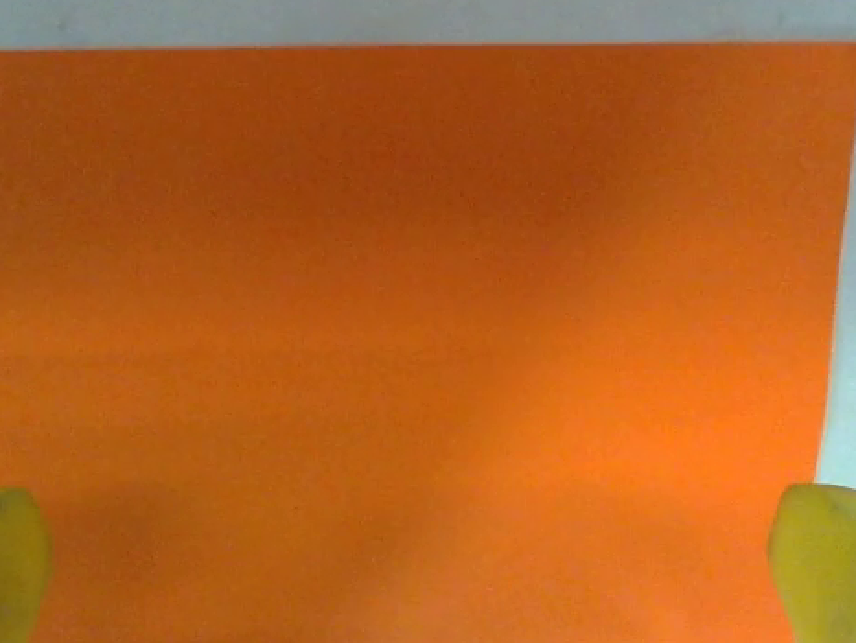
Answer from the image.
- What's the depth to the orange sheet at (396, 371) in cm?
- 14.6 centimetres
